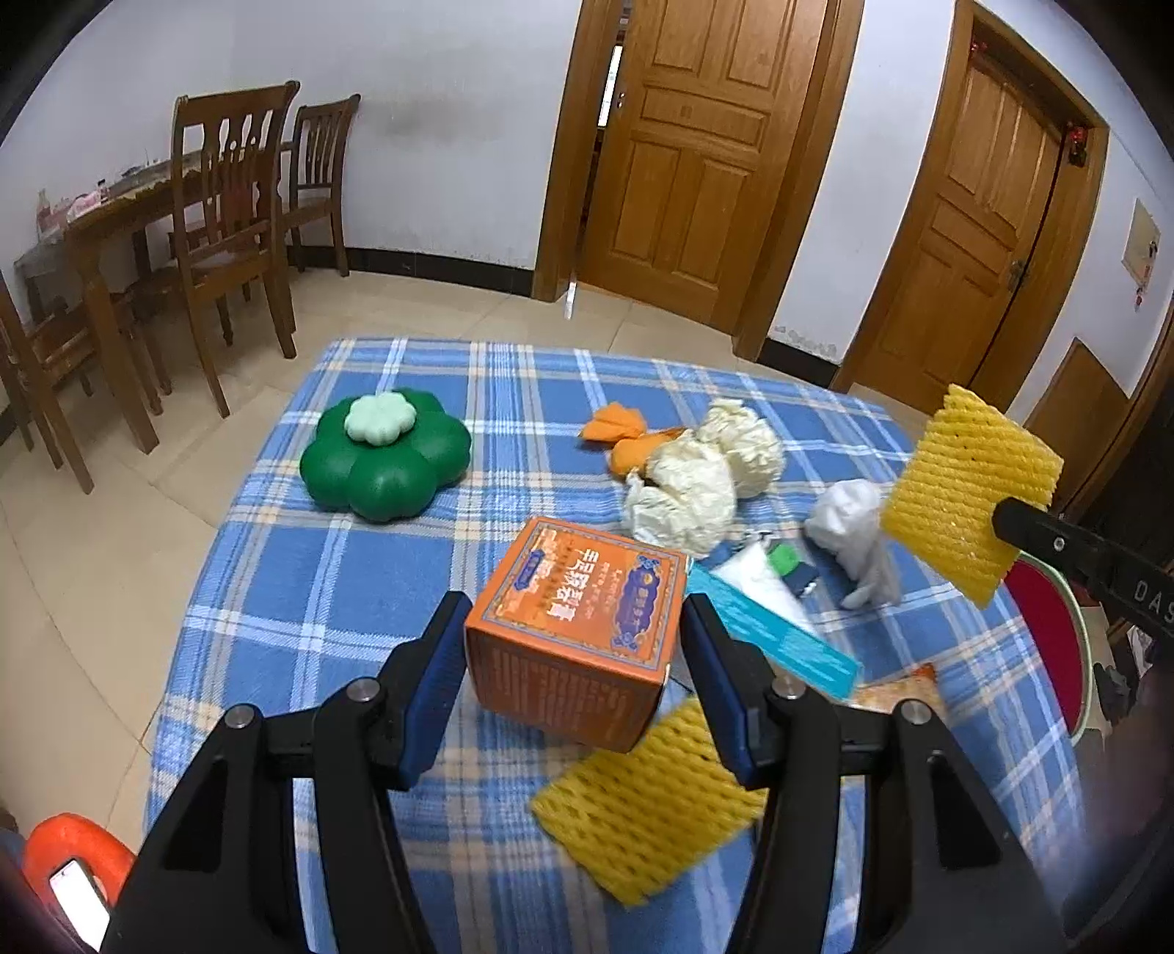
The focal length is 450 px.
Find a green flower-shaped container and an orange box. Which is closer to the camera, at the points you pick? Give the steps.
Green flower-shaped container: at (389, 481), depth ≈ 20.4 cm
Orange box: at (572, 624), depth ≈ 10.0 cm
Depths: 10.0 < 20.4
Closer: orange box
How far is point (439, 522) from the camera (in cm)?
22.1
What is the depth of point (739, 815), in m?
0.121
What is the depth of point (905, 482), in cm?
17.8
